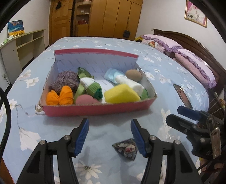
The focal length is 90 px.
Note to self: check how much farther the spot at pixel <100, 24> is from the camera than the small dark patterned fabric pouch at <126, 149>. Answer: 200.1 cm
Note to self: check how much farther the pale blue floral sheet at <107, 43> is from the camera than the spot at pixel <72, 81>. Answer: 58.8 cm
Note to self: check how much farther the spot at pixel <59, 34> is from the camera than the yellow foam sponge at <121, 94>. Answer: 202.6 cm
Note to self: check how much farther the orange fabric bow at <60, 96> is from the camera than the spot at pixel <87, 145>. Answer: 3.3 cm
